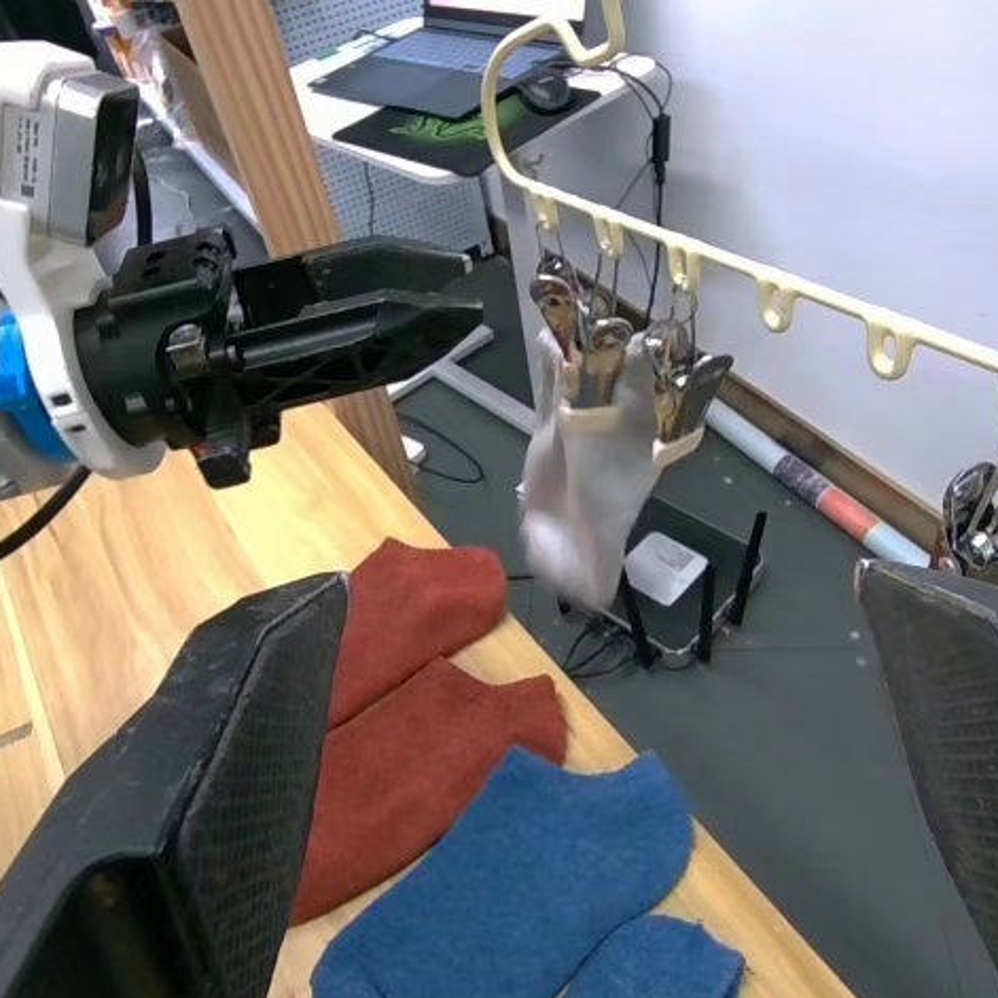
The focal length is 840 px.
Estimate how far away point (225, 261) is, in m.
0.25
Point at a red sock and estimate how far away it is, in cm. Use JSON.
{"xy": [403, 768], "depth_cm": 39.1}
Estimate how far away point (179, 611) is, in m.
0.50
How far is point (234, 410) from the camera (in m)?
0.24
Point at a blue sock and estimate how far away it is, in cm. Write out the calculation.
Location: (556, 857)
Edge pixels: (441, 844), (575, 968)
Size in pixels = √((575 - 441)² + (968 - 844)²) = 183 px
Real size ≈ 7.5 cm
Depth = focal length × real size / size in pixels = 840 × 7.5 / 183 = 34.4 cm
